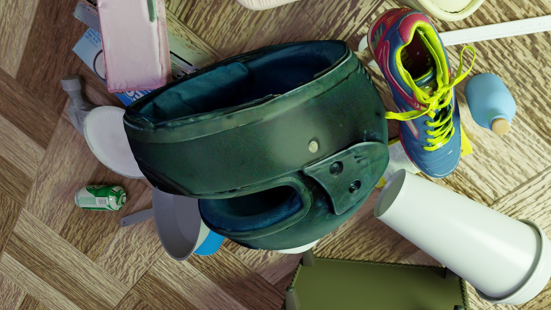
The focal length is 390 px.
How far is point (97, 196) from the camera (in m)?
0.801
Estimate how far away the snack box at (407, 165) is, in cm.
59.2
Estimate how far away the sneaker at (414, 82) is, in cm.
47.6
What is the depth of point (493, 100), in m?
0.456
